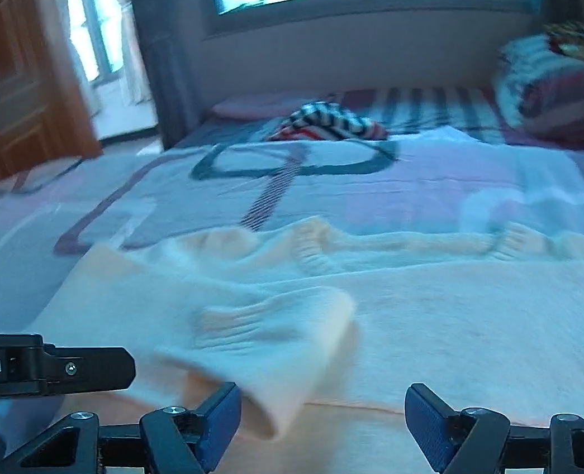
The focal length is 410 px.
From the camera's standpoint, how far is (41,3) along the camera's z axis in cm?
205.1

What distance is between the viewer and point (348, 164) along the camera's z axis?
441mm

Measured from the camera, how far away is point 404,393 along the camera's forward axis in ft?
0.61

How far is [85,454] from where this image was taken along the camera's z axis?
0.213ft

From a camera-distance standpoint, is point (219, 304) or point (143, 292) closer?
point (219, 304)

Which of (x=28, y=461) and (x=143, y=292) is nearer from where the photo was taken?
(x=28, y=461)

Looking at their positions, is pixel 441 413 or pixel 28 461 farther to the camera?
pixel 441 413

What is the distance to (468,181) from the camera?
14.54 inches

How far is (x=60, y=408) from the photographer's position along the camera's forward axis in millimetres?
211

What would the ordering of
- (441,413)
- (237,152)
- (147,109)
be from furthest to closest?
(147,109) > (237,152) > (441,413)

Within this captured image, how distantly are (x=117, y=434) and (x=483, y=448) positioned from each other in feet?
0.25

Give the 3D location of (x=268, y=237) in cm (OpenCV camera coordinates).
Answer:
(-1.9, 0.0, 33.7)

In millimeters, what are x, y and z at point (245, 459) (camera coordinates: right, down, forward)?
(-23, 101, 171)

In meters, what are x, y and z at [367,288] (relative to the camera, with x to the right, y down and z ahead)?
(0.048, 0.032, 0.260)

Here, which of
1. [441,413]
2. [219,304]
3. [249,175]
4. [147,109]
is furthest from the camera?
[147,109]

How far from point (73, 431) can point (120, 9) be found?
447.6 cm

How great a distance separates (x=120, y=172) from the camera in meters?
0.59

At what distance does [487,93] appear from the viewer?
1.59 m

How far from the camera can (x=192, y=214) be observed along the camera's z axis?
0.41 meters

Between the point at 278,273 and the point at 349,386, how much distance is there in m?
0.12

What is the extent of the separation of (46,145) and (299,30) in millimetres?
1699

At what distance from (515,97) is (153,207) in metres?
1.26

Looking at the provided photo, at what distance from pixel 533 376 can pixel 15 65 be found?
110.78 inches
